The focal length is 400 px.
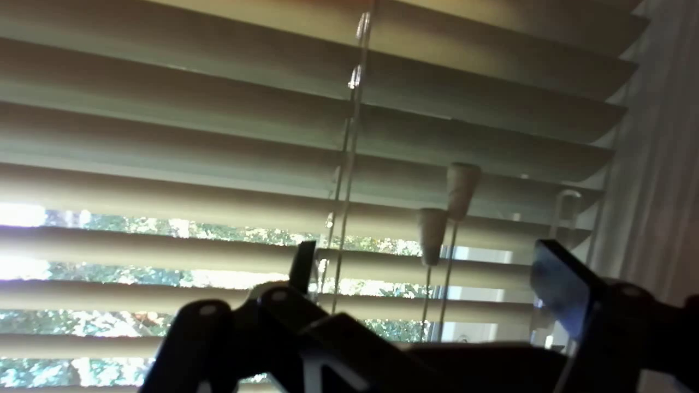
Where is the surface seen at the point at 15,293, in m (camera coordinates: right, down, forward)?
(-0.118, 0.033, 0.141)

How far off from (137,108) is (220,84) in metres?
0.029

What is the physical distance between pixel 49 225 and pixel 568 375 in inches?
6.42

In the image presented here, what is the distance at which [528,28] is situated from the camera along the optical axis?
167 millimetres

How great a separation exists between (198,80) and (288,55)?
3.3 cm

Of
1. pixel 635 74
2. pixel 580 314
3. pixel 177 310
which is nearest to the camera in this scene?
pixel 580 314

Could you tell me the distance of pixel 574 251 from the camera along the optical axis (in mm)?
194

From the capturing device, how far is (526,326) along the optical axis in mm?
197

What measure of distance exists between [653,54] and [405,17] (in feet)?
0.385

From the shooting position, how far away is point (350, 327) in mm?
93

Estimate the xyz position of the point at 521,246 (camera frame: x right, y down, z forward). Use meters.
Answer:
(0.080, 0.022, 0.188)

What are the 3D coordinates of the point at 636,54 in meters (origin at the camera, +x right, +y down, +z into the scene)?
(0.128, -0.065, 0.180)

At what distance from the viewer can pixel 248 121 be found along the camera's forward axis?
0.148 m

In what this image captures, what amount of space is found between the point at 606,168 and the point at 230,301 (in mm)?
178

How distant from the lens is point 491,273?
188mm

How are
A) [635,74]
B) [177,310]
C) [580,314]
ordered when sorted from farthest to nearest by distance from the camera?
[635,74]
[177,310]
[580,314]

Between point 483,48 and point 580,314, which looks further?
point 483,48

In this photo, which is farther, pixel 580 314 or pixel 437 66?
pixel 437 66

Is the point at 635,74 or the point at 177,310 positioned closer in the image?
the point at 177,310

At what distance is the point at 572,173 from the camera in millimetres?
184

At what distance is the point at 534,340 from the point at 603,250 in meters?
0.055

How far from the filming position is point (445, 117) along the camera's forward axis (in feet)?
0.540

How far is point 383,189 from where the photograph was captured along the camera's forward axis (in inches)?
6.49
